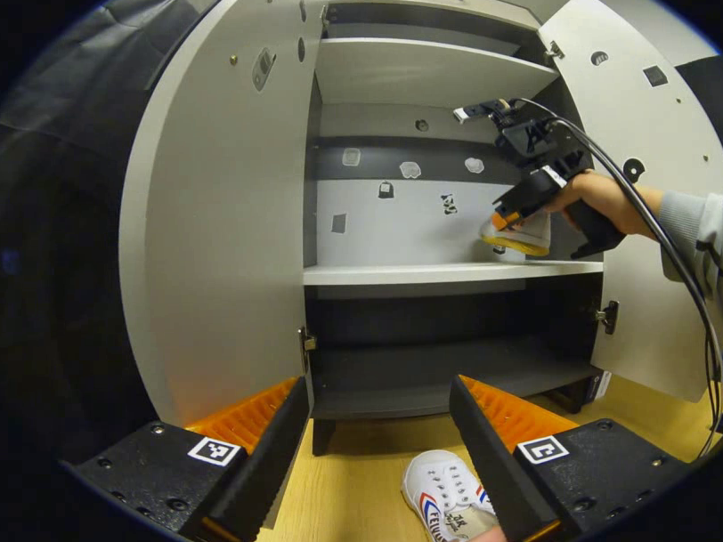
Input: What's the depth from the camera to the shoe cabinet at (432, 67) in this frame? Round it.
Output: 40 cm from the camera.
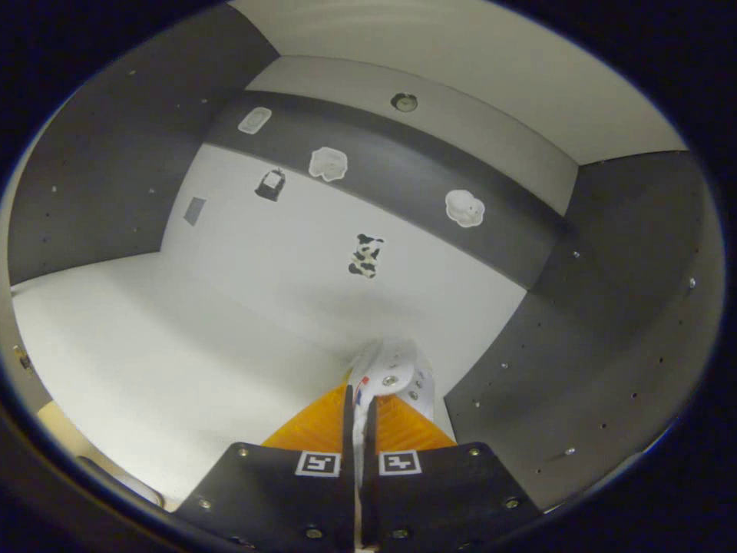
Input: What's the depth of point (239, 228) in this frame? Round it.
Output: 29 cm from the camera.
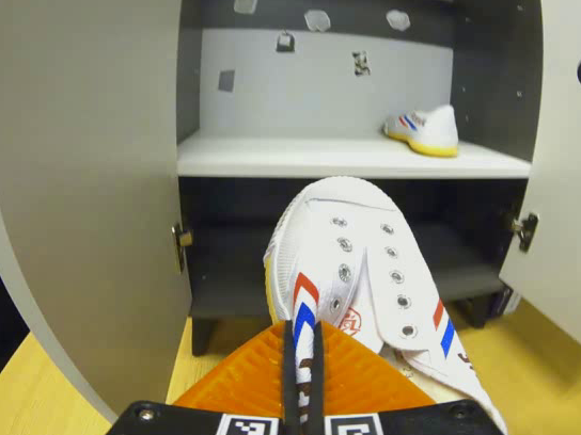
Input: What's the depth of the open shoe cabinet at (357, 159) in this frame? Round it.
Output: 37 cm from the camera.
